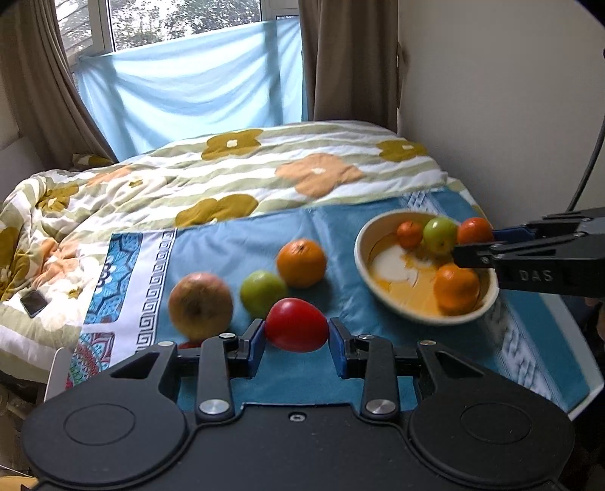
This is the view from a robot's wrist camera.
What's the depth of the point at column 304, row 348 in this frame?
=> About 141 millimetres from the camera.
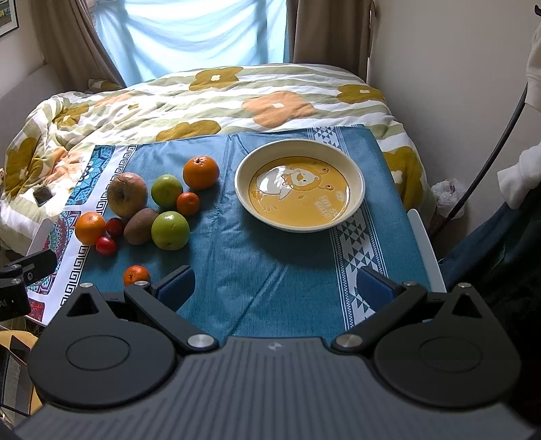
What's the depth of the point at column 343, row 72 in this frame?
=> About 1247 millimetres from the camera.
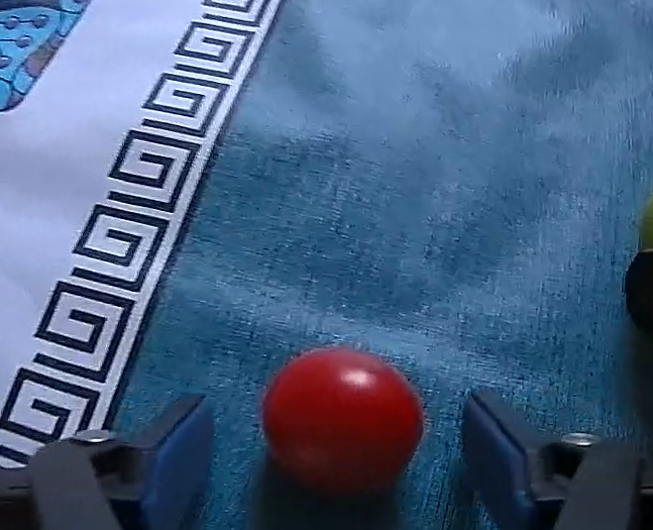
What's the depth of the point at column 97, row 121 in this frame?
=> About 212 millimetres from the camera.
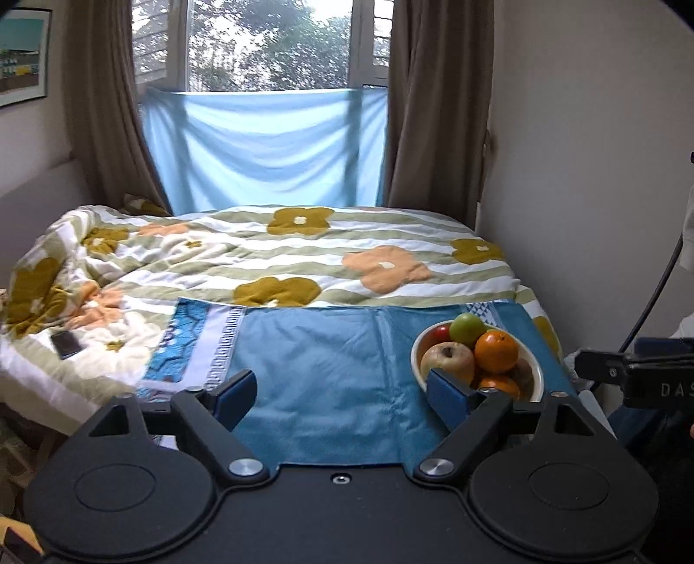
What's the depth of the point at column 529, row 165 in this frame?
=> About 1092 millimetres from the camera.
